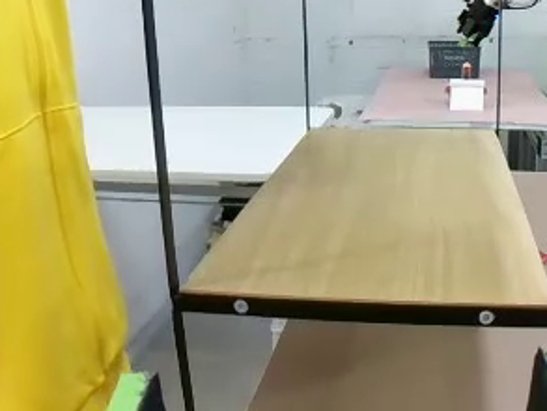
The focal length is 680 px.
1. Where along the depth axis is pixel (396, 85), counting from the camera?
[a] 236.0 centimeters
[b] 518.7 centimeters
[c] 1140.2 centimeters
[a]
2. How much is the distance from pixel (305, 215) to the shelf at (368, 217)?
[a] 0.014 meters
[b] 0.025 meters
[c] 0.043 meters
[c]
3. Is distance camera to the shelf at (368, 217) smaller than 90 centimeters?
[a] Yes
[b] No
[a]
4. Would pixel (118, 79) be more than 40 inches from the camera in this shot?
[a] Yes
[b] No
[a]
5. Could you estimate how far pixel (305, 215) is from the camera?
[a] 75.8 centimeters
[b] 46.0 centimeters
[b]
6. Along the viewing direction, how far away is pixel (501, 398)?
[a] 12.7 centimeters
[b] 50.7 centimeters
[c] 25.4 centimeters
[b]
